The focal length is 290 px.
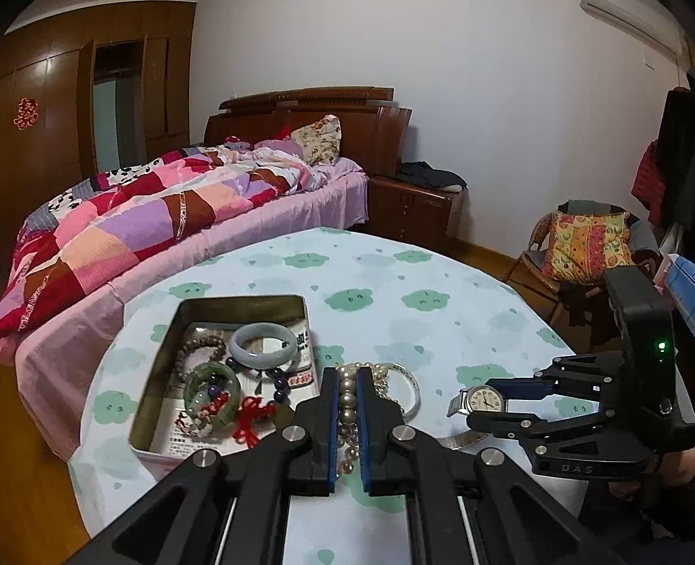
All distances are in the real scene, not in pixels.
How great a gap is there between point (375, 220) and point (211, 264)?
1442 millimetres

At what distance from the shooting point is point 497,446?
0.20 m

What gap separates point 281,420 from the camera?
220 mm

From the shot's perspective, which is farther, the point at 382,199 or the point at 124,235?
the point at 382,199

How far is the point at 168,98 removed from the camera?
92.34 inches

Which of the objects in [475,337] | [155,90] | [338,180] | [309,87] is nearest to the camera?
[475,337]

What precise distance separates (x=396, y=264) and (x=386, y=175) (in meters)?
1.43

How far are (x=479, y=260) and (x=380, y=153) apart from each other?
3.188 feet

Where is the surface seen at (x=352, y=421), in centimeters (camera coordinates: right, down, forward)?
(0.2, 5.2, 10.0)

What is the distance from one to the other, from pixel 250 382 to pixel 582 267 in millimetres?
1150

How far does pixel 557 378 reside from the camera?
17.5 centimetres

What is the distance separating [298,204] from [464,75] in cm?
137.6

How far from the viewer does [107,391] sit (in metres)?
0.21

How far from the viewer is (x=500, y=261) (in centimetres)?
182.2

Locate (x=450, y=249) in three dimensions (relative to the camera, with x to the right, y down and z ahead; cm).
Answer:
(68.5, -22.3, 183.7)

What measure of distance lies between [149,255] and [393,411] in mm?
917

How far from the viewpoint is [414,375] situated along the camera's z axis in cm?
28.5

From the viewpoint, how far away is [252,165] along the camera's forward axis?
1.37 m

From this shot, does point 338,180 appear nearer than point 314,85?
Yes

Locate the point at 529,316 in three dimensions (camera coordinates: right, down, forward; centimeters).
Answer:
(26.7, 4.5, 36.3)

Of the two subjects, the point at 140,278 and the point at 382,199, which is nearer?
the point at 140,278

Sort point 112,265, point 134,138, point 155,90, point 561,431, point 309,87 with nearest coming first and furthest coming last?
point 561,431 → point 112,265 → point 309,87 → point 155,90 → point 134,138

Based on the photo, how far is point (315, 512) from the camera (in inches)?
6.27
